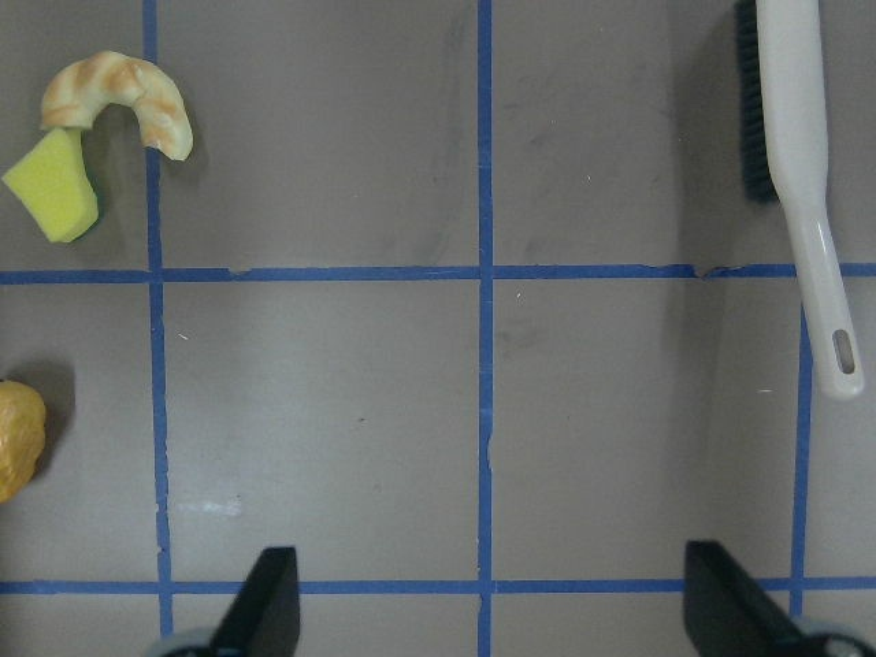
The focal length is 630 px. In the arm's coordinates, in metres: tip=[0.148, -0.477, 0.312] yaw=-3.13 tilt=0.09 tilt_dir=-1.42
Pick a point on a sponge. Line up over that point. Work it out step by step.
Sponge: pixel (49, 184)
Spot straight below the gripper: (464, 404)
Gap right in the picture ≈ -0.288 m
Gap up in the picture ≈ 0.164 m
Picture right, in the arm's axes = (cos(yaw), sin(yaw)) = (cos(-3.13), sin(-3.13)) = (-1.000, -0.012)
Picture up, in the arm's axes = (-sin(yaw), cos(yaw)) = (0.012, -1.000)
Move = gap right · picture right + gap up · picture up = -0.288 · (-1.000, -0.012) + 0.164 · (0.012, -1.000) = (0.290, -0.161) m
New position = tip + move = (0.148, -0.477) + (0.290, -0.161) = (0.438, -0.638) m
Distance to move = √(0.290² + (-0.161)²) = 0.332 m
Lined up already (within 0.02 m)? 0.332 ≥ 0.02, so no
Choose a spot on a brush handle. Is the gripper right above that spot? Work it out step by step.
Brush handle: pixel (831, 338)
Spot straight below the gripper: (464, 404)
Gap right in the picture ≈ 0.227 m
Gap up in the picture ≈ 0.046 m
Picture right, in the arm's axes = (cos(yaw), sin(yaw)) = (cos(-3.13), sin(-3.13)) = (-1.000, -0.012)
Picture up, in the arm's axes = (-sin(yaw), cos(yaw)) = (0.012, -1.000)
Move = gap right · picture right + gap up · picture up = 0.227 · (-1.000, -0.012) + 0.046 · (0.012, -1.000) = (-0.226, -0.049) m
New position = tip + move = (0.148, -0.477) + (-0.226, -0.049) = (-0.078, -0.526) m
Distance to move = √((-0.226)² + (-0.049)²) = 0.231 m
Lined up (within 0.02 m)? 0.231 ≥ 0.02, so no
